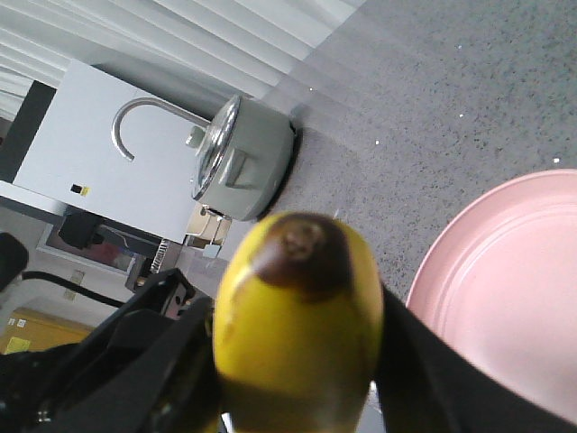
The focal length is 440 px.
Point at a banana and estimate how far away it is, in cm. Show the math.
Position in the image: (299, 307)
Edge pixels: (215, 322), (381, 322)
Span in pixels = 381 - 215 = 166 px
Real span: about 3.1 cm
Distance from the camera = focal length * real span / span in pixels = 440 * 3.1 / 166 = 8.2 cm
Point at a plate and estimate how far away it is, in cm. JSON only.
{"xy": [493, 289], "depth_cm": 31.7}
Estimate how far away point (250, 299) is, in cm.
7.7
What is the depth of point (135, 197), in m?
1.578
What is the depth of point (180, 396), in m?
0.073
